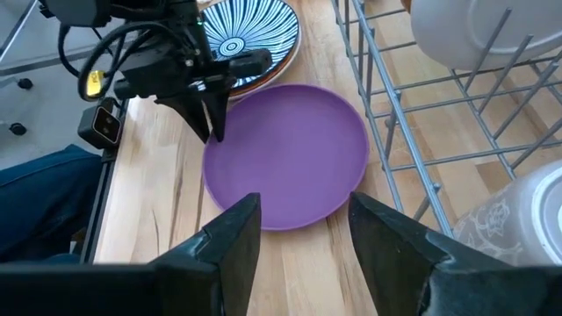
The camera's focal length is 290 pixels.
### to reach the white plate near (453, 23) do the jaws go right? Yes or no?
yes

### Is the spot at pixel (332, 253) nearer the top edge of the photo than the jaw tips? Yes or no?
No.

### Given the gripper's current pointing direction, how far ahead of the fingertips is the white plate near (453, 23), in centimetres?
The white plate near (453, 23): 16.0 centimetres.

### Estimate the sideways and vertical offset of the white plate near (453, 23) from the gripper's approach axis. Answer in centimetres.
The gripper should go 13.0 centimetres right and 7.9 centimetres up.

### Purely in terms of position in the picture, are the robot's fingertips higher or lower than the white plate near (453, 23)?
The robot's fingertips are lower in the picture.

